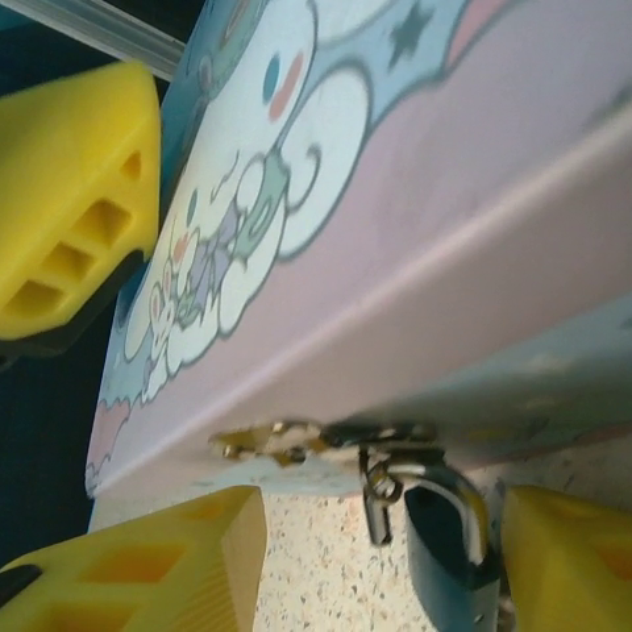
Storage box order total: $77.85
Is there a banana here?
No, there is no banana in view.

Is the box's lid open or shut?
The box's lid looks shut.

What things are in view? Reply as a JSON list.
["pastel box with cartoon characters", "metal clasp", "metal loop with a blue body", "yellow gripper fingers", "speckled surface"]

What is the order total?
The order total is $77.85.

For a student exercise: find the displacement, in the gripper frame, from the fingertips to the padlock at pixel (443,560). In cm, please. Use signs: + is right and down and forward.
(+1.0, +0.4, -0.7)

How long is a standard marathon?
About 42.2 kilometres

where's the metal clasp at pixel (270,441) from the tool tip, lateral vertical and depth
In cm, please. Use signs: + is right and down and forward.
(-1.7, -2.2, -0.7)

